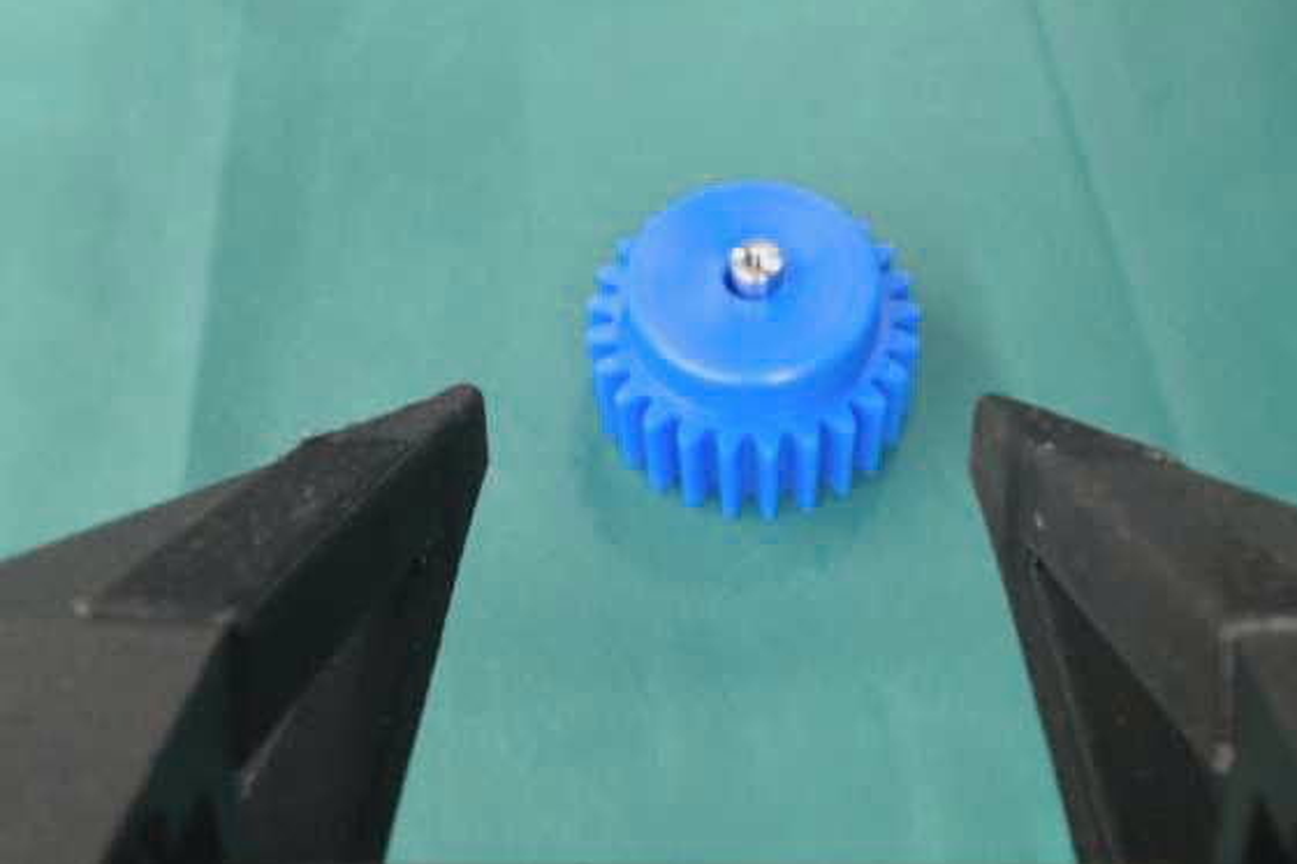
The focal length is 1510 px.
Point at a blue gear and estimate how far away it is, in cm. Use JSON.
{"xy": [774, 394], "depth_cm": 33.1}
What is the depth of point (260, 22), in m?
0.456
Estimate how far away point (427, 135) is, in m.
0.428
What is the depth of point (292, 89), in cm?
44.0
